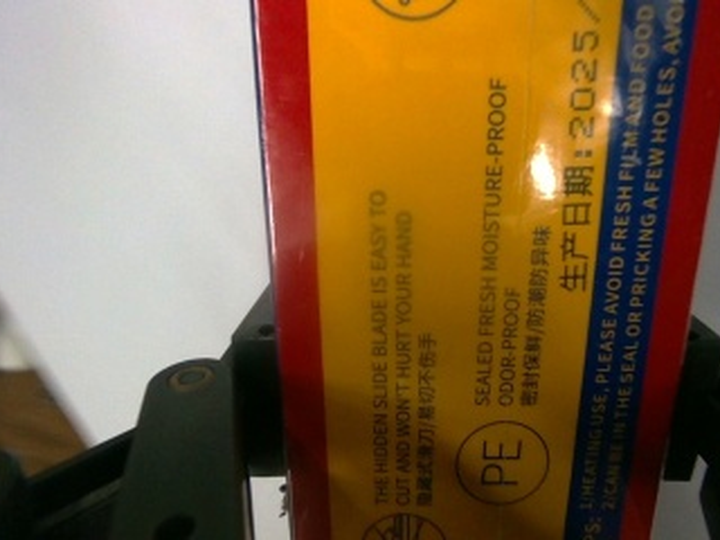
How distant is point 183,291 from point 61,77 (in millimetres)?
93

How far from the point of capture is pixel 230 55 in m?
0.164

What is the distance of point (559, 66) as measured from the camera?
56mm

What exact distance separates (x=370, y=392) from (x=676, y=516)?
10.8 cm

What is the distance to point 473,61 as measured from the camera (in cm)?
5.7

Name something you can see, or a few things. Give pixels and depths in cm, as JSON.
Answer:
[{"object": "box", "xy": [491, 226], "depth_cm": 6.2}]

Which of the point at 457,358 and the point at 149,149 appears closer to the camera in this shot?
the point at 457,358

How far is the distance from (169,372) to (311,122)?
0.043m

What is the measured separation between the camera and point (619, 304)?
6.3 cm

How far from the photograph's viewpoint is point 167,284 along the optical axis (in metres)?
0.191

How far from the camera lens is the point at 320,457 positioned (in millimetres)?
75

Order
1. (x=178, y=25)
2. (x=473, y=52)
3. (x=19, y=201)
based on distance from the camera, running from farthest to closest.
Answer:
1. (x=19, y=201)
2. (x=178, y=25)
3. (x=473, y=52)

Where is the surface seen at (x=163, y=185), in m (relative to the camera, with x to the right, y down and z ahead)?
(-0.071, -0.031, 0.184)

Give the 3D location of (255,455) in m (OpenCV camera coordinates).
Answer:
(-0.017, 0.030, 0.080)

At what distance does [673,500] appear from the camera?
0.402 ft

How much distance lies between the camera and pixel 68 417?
0.227 metres

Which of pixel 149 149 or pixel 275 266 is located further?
pixel 149 149

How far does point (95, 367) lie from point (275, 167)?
0.619 ft
